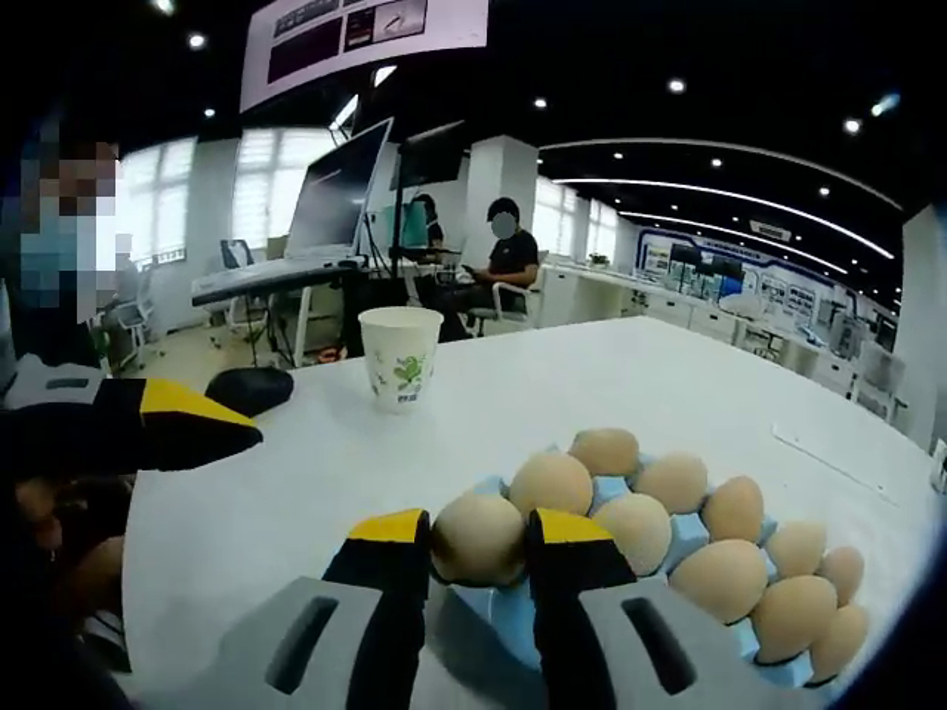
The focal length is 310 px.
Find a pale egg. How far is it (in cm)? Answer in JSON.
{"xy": [632, 518], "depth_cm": 10.3}
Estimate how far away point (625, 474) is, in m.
0.151
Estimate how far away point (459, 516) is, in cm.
10.6
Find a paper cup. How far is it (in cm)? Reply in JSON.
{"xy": [400, 336], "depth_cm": 23.2}
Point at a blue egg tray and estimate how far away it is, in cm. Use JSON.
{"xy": [505, 607], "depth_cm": 8.8}
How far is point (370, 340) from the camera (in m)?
0.239
